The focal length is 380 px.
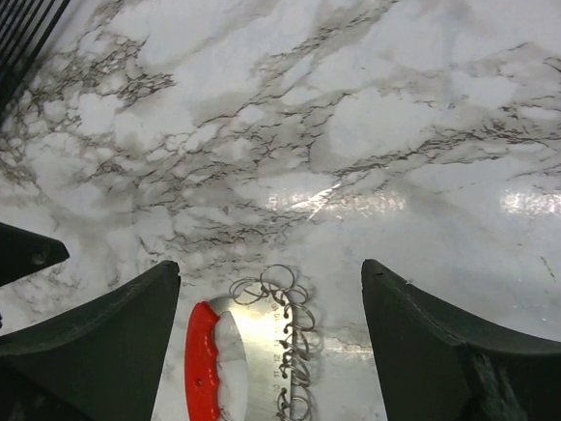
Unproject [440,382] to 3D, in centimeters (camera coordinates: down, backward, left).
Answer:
(3.5, -7.5, -3.2)

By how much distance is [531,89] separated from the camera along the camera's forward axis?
196 millimetres

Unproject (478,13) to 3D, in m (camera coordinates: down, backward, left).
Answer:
(-0.110, -0.210, -0.110)

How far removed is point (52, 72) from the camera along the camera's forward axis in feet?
1.303

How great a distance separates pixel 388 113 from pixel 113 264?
26.4cm

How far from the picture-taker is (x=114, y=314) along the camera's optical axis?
0.308ft

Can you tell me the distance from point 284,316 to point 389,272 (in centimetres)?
14.4

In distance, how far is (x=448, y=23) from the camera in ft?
0.712

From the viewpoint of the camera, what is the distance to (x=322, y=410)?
240 millimetres

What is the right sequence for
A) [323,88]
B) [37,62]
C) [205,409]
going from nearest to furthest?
[323,88] → [205,409] → [37,62]

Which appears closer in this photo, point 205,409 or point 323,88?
point 323,88

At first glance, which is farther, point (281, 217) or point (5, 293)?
point (5, 293)

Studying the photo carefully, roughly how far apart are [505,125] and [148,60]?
0.925 feet

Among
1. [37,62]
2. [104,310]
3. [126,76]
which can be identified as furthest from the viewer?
[37,62]

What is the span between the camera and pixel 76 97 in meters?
0.376

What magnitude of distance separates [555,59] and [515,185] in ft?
0.218

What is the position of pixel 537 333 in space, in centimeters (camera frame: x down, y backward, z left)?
(6.3, -18.8, -13.1)

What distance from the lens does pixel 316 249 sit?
0.248 metres

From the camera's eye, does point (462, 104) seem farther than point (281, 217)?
No

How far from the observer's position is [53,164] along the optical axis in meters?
0.389

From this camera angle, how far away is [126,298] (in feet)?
0.340

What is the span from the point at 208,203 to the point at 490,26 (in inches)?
8.39

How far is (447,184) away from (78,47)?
1.211 ft
